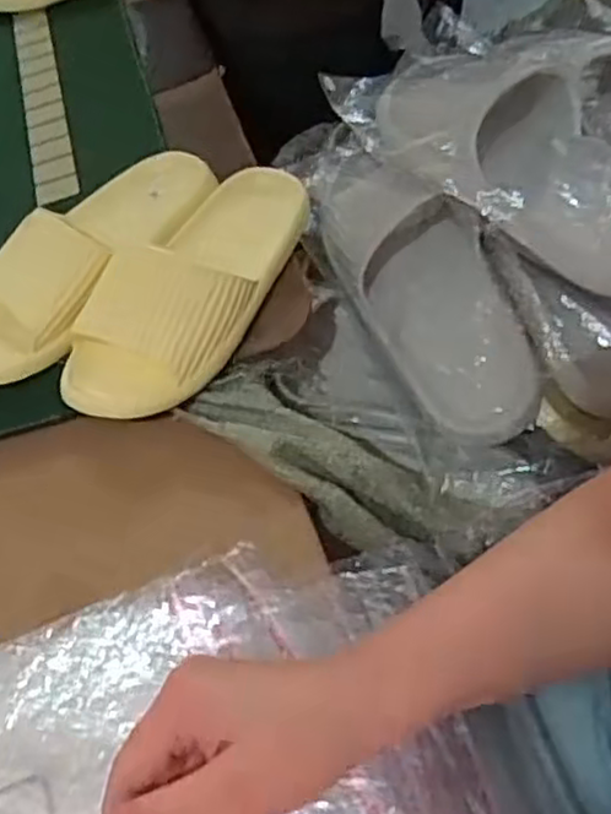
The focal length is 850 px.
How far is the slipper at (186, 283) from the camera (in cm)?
61.3
